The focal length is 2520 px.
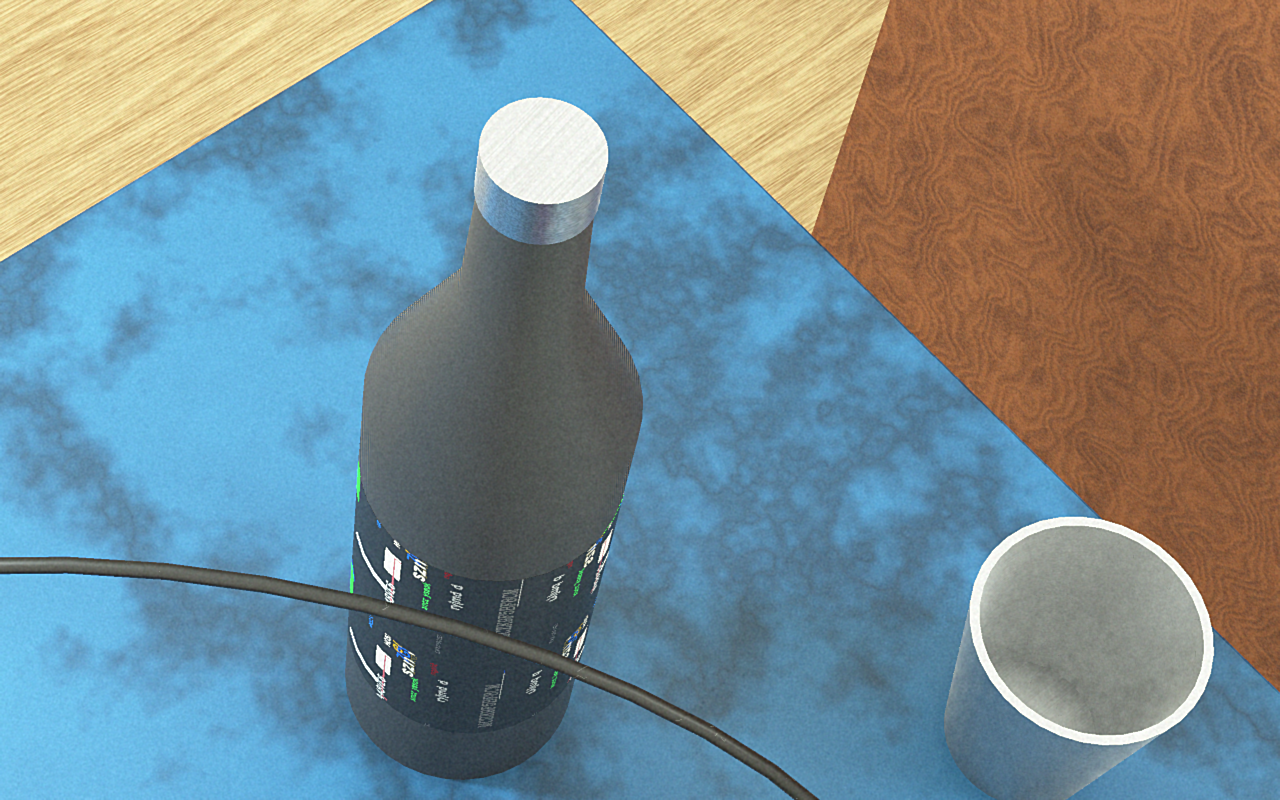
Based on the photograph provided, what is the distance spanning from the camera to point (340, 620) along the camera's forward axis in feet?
2.772

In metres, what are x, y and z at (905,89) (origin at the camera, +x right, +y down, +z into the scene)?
(0.147, -0.172, 1.394)

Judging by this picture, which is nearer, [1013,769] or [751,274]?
[1013,769]

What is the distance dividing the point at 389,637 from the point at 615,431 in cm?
12.4

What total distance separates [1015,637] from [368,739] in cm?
22.0

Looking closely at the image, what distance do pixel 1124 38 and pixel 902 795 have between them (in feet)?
1.701

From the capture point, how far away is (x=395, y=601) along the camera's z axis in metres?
0.726

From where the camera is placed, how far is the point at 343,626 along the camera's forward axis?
0.844 metres

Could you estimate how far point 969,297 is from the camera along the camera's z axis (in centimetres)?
146.0

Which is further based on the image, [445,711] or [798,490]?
[798,490]

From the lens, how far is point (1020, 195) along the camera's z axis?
1366 mm

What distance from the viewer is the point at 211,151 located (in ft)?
3.057

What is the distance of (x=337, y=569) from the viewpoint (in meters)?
0.854

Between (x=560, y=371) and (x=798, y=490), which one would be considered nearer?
(x=560, y=371)

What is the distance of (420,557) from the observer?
0.693 meters

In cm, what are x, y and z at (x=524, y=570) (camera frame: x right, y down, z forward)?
(-3.2, 4.7, 69.0)

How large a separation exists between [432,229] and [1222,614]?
0.682m
